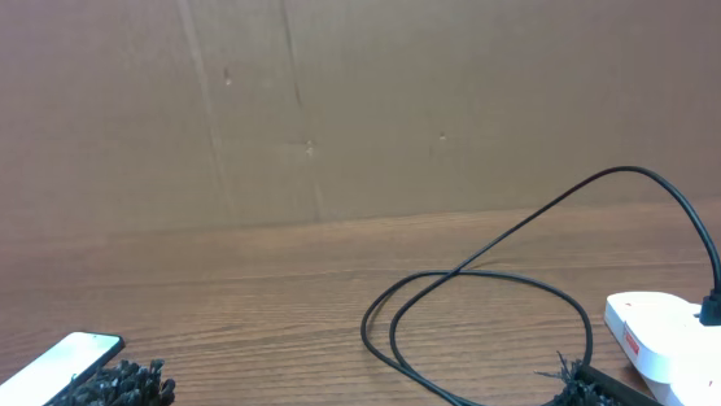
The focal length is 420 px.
Which image half, right or left, should the arm drop a lid in so it shares a side with the phone?
A. left
B. right
=> A
If this shot were displayed mirrored, like a selfie preview, is the connector on the right or left of the phone?
A. left
B. right
=> A
Which side of the connector is its near side to the gripper, right or left, as the camera sees it?
A. left
B. right
=> A
Reading the photo row by row from the top, which of the phone or the connector would you reach first?
A. the connector
B. the phone
=> A
In a coordinate system for this image where y increases upward, would the connector get a higher y value than the phone?
A. yes
B. no
=> A
